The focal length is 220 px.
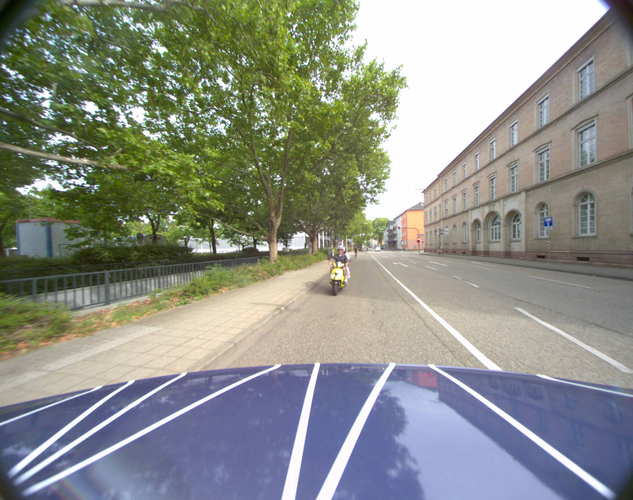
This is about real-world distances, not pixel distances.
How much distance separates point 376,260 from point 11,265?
25081 mm

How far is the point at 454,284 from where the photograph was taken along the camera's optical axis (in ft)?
30.2

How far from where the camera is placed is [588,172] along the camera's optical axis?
13314 mm

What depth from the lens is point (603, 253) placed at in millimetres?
12561

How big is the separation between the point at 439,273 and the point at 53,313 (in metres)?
14.5

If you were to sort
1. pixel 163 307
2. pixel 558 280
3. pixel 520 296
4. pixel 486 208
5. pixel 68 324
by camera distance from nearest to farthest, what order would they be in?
pixel 68 324, pixel 163 307, pixel 520 296, pixel 558 280, pixel 486 208

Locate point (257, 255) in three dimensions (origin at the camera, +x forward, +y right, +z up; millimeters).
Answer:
(25535, -6902, -337)

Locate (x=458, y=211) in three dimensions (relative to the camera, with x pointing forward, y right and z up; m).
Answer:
(31.64, 20.09, 5.84)

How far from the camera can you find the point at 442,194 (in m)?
37.5

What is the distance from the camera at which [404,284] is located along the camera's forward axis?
9.83 m

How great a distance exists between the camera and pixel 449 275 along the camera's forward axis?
39.8 feet

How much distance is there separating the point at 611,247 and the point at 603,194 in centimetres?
303

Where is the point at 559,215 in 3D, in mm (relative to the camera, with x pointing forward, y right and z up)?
(15338, 16701, 2521)

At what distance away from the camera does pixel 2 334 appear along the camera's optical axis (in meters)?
3.20

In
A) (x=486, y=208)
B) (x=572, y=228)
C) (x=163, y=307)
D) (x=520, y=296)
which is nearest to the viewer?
(x=163, y=307)

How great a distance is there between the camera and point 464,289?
813cm

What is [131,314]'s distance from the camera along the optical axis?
19.3 feet

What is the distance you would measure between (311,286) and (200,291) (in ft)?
14.2

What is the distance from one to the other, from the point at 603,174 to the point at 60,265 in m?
27.3

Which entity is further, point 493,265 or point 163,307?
point 493,265

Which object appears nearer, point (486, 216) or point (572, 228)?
point (572, 228)

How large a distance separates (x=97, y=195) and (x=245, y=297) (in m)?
8.05

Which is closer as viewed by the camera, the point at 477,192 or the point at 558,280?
the point at 558,280
